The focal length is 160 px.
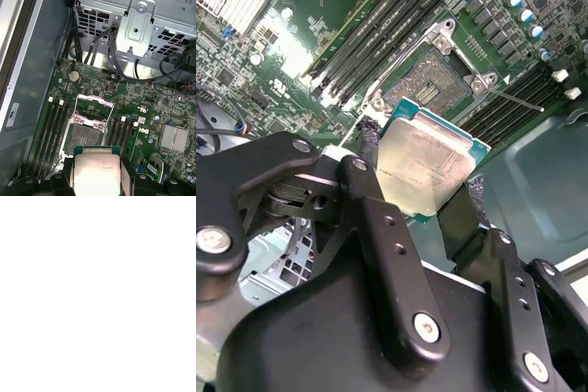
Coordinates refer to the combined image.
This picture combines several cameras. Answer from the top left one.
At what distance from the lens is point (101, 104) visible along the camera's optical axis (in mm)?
308

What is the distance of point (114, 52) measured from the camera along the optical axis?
25.1 cm

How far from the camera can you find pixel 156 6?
0.24 metres

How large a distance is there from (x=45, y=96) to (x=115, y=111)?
13.3 cm

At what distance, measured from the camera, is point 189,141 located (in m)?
0.31

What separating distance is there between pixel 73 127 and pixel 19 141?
98 millimetres

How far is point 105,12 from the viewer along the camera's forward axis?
24.4cm

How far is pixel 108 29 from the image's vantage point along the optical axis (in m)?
0.28

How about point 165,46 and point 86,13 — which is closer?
point 86,13

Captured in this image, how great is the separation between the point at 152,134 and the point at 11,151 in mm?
240

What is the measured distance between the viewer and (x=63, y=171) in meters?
0.12

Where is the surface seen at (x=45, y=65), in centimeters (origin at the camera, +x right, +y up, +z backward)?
(-8.4, 5.3, -25.6)

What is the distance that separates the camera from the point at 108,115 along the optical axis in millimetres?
307

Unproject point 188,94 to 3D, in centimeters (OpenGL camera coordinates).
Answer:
(15.7, 0.6, -29.2)

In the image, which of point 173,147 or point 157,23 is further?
point 173,147

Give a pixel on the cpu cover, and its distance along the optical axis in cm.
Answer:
(94, 107), 30.6 cm

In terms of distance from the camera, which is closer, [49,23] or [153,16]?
[49,23]

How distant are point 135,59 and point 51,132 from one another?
0.715 feet
